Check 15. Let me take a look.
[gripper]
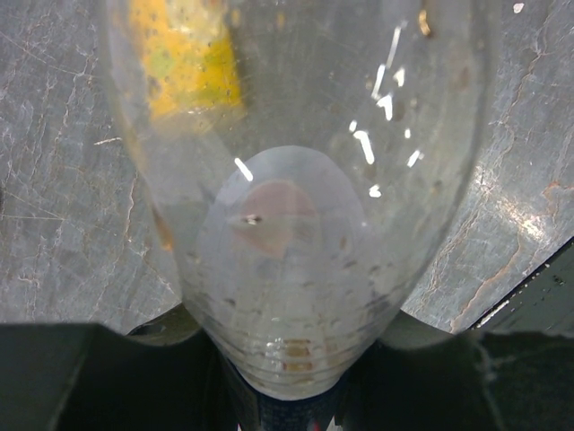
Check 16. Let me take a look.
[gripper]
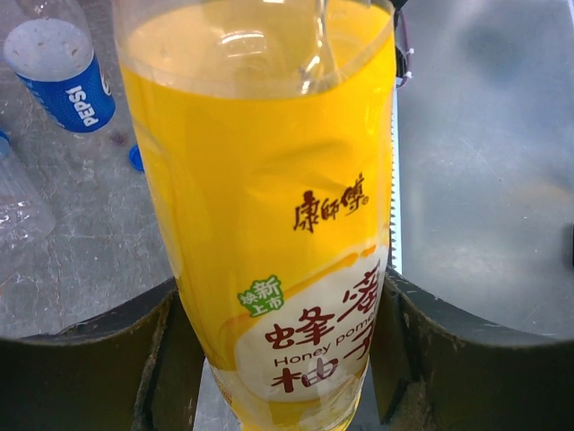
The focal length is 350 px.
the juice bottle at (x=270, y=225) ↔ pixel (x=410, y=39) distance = 59.3 centimeters
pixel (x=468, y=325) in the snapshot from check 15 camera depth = 28.3 centimeters
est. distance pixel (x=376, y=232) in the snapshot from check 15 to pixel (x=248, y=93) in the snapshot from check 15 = 14.6 centimeters
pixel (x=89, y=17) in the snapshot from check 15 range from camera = 28.2 centimeters
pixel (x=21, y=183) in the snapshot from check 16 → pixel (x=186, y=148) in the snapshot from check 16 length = 39.4 centimeters
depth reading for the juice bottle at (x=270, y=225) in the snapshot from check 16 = 6.7 centimeters
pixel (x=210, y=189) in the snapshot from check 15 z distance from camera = 28.9 centimeters
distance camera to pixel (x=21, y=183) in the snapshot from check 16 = 36.0 centimeters
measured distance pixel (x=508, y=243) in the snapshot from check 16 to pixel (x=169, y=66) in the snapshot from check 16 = 53.6 centimeters
